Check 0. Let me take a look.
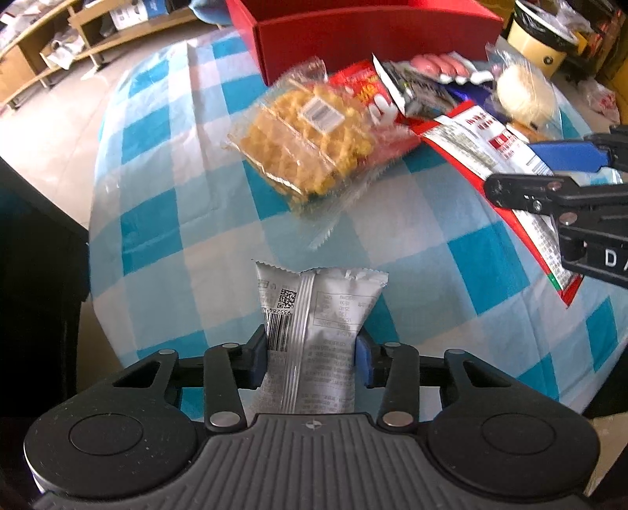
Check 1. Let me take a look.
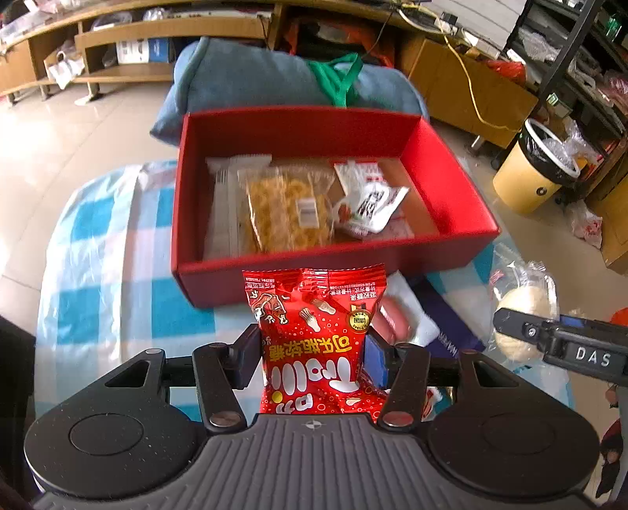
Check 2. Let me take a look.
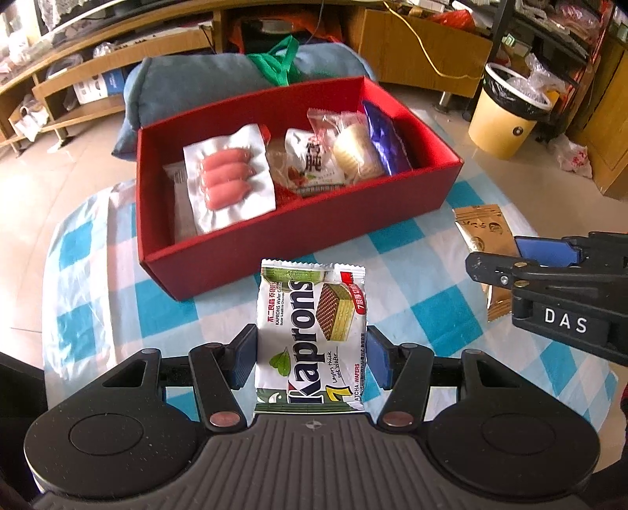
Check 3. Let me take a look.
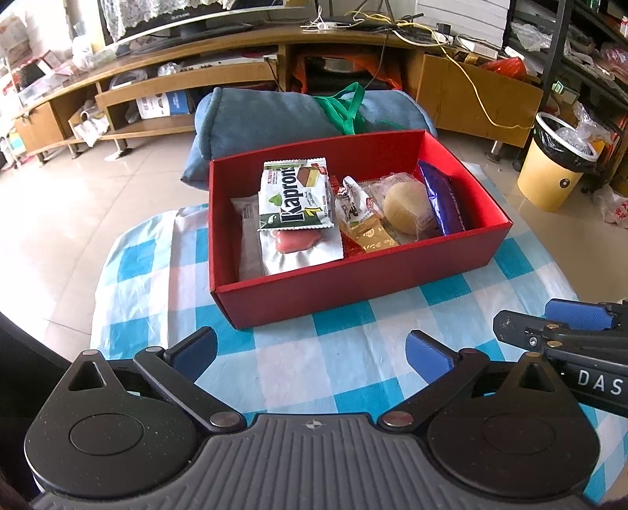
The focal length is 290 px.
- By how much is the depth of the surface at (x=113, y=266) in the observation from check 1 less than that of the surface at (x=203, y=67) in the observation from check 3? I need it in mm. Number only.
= 470
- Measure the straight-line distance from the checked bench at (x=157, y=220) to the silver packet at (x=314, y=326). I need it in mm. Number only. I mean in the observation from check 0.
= 145
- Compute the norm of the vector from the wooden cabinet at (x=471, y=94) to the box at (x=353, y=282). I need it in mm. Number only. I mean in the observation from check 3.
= 809
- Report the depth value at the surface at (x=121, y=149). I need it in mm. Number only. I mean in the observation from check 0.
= 224
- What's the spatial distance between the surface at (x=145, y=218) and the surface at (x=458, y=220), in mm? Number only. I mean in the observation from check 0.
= 232
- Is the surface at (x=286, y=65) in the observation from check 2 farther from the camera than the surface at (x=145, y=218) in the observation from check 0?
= Yes
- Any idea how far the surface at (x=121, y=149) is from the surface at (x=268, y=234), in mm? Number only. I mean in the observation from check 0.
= 185
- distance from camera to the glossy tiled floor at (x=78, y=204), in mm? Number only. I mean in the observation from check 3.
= 828
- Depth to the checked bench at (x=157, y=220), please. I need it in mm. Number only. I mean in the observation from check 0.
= 195
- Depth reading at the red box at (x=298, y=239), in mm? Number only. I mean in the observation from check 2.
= 238
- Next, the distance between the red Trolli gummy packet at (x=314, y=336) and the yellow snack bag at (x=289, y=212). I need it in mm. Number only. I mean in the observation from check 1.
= 130
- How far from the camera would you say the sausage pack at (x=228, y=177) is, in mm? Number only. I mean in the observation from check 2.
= 213
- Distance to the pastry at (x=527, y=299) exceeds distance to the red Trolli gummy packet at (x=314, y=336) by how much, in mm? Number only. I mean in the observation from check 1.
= 24
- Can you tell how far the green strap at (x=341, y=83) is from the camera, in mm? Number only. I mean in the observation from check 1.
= 344
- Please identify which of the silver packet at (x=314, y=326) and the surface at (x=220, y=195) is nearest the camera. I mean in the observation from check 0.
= silver packet at (x=314, y=326)
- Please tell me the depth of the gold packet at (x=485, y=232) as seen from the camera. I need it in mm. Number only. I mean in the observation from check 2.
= 174
